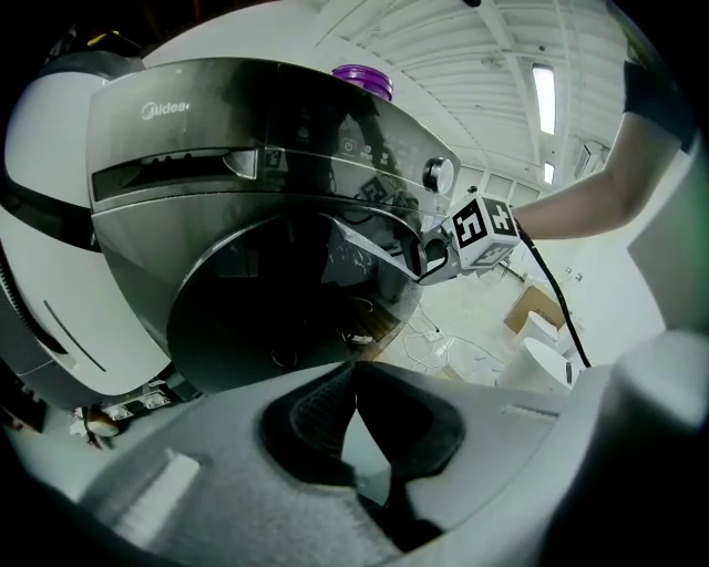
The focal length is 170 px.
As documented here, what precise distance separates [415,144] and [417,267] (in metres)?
0.216

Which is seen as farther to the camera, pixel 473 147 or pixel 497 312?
pixel 473 147

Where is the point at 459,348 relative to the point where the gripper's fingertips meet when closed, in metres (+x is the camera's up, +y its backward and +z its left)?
(-0.556, -1.234, -0.975)

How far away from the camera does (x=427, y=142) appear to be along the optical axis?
204mm

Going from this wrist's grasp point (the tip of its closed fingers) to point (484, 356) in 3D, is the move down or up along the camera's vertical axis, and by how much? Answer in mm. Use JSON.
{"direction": "down", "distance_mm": 657}

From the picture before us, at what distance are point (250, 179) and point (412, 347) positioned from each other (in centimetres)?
144.3

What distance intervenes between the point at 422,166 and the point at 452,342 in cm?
160.4

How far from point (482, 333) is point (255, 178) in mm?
2171

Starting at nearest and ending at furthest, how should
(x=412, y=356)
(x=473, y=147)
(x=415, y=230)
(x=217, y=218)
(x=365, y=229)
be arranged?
(x=217, y=218)
(x=365, y=229)
(x=415, y=230)
(x=412, y=356)
(x=473, y=147)

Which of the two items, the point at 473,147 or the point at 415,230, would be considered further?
the point at 473,147

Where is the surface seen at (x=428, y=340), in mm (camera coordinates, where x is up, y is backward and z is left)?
(-511, -1362, -662)

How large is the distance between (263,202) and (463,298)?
2.529 m

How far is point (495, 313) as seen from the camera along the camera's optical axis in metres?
1.907

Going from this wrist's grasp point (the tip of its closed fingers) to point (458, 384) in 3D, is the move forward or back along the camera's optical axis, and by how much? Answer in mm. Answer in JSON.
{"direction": "back", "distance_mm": 40}

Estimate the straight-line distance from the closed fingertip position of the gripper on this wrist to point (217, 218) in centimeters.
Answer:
18.7

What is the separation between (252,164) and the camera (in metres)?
0.124

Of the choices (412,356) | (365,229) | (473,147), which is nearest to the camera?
(365,229)

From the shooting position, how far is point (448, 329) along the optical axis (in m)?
1.511

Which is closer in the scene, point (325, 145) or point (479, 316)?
point (325, 145)

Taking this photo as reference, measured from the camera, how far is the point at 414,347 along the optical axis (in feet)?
4.239

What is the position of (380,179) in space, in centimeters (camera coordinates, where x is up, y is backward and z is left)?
(13.8, -20.2, -3.7)

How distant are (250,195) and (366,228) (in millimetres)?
154

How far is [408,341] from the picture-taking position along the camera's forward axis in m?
1.327

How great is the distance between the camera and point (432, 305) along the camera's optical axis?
1791 mm

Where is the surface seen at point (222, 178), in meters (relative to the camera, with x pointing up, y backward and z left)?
(0.097, -0.117, 0.122)

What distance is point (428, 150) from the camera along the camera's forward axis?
0.701ft

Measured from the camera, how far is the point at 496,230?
16.6cm
